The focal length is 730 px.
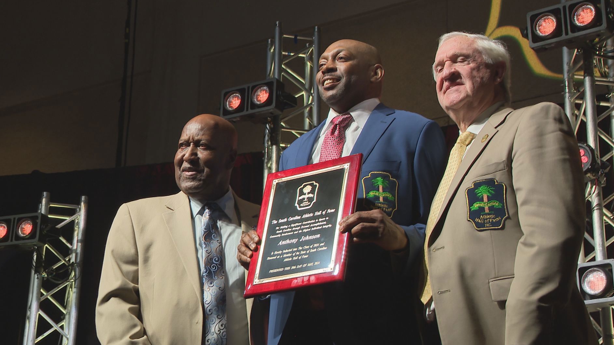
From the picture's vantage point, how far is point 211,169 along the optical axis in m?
2.83

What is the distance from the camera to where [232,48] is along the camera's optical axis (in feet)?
26.7

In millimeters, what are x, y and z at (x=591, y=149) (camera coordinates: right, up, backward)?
(1587, 126, -4093)

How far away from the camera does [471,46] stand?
7.68 feet

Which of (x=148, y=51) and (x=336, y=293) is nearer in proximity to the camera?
(x=336, y=293)

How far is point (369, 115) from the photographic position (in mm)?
2566

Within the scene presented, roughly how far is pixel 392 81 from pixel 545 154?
5.32 m

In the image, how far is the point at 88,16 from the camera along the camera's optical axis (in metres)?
8.67

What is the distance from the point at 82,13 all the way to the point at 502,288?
7833 millimetres

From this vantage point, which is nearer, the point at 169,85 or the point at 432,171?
the point at 432,171

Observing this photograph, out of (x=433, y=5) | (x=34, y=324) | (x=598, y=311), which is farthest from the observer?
(x=433, y=5)

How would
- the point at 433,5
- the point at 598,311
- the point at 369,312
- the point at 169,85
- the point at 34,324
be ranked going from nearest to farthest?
the point at 369,312 → the point at 598,311 → the point at 34,324 → the point at 433,5 → the point at 169,85

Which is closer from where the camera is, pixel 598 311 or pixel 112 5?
pixel 598 311

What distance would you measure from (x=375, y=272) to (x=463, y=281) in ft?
1.12

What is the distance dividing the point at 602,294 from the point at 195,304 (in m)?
2.45

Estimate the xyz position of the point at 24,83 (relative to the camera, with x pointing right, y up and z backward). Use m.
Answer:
(-3.38, 1.07, -8.78)

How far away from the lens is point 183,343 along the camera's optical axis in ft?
8.08

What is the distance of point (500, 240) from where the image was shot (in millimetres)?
1945

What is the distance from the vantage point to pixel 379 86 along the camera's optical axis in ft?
8.89

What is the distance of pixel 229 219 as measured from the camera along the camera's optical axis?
2822 millimetres

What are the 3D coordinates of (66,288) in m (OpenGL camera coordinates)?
(-2.16, -1.04, -6.58)

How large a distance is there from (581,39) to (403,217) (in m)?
2.45

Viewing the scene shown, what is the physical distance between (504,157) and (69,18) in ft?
25.3
